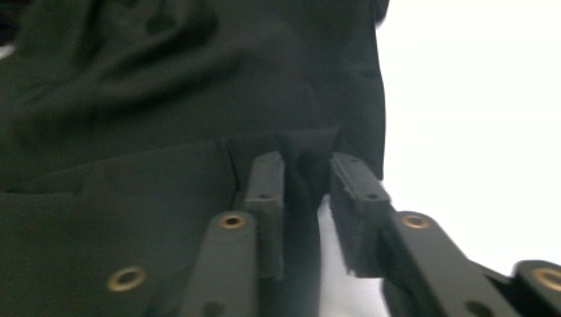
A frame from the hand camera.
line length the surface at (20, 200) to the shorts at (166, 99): 7.8cm
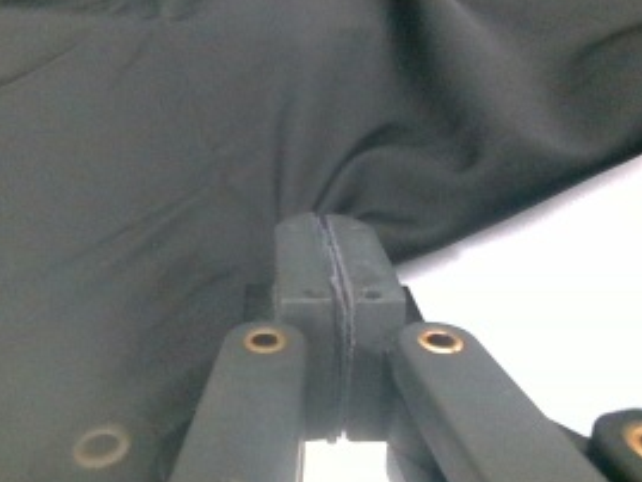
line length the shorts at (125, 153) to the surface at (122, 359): 5.9cm
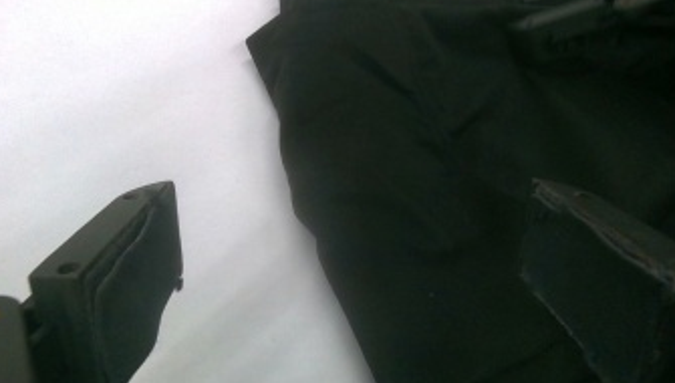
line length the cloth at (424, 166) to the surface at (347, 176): 3.6cm
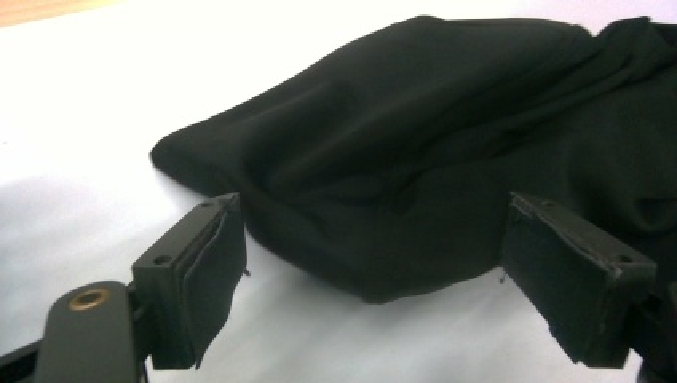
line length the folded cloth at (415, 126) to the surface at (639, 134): 12.7cm
